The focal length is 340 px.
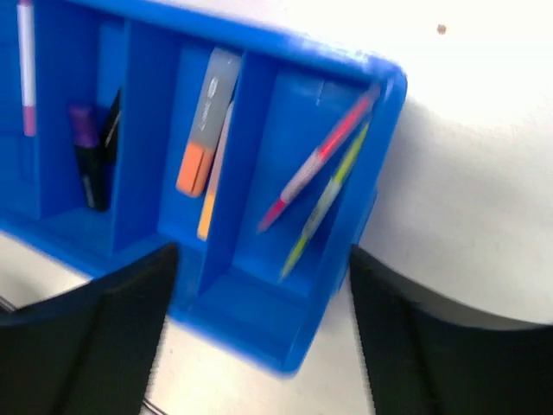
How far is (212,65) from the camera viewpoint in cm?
24.3

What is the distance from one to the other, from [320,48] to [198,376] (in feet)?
1.18

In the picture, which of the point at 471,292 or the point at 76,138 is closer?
the point at 471,292

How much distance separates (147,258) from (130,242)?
0.19 m

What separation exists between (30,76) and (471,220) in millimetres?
395

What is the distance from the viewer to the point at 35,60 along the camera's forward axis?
0.25 m

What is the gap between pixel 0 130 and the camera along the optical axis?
31.0 centimetres

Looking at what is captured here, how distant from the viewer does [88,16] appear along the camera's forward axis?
0.27m

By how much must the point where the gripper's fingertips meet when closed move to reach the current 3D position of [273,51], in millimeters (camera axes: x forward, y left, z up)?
(17, -5, 96)

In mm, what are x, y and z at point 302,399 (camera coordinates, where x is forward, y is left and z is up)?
(335, -26, -187)

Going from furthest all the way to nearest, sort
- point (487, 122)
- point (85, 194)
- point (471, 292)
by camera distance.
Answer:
point (85, 194)
point (471, 292)
point (487, 122)

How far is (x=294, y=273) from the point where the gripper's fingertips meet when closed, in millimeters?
146

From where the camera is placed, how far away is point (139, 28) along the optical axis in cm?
21.9

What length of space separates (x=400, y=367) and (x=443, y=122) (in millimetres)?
183

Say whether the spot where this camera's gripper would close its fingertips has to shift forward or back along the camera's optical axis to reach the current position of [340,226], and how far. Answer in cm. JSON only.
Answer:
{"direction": "forward", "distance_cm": 3.1}

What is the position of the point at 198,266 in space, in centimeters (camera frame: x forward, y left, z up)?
(30.1, 7.0, -4.8)

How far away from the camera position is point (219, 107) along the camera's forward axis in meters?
0.25

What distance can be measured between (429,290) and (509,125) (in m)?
0.17

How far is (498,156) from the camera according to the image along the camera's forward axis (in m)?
0.22

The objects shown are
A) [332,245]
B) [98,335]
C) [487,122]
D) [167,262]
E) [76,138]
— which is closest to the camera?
[98,335]

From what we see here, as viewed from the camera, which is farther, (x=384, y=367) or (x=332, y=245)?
(x=332, y=245)

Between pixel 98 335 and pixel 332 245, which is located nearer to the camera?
pixel 98 335

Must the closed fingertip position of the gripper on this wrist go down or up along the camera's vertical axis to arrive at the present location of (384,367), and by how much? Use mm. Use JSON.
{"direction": "down", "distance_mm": 29}

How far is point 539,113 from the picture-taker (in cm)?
20.1

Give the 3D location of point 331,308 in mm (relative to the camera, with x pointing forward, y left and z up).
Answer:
(293, -47, -83)

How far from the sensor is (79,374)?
7.5cm

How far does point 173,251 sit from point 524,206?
220mm
